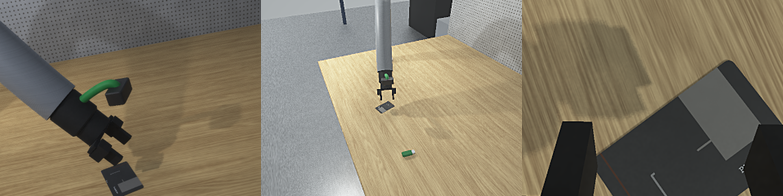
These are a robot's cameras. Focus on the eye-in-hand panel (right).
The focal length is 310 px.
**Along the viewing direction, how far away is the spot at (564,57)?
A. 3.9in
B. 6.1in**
B.

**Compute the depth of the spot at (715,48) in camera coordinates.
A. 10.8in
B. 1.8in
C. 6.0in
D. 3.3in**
C.

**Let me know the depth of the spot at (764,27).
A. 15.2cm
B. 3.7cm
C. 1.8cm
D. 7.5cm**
A.

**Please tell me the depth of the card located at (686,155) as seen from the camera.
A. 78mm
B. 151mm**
B.

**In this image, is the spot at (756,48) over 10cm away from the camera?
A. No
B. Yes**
B.

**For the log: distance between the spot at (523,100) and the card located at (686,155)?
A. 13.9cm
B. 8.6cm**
B.

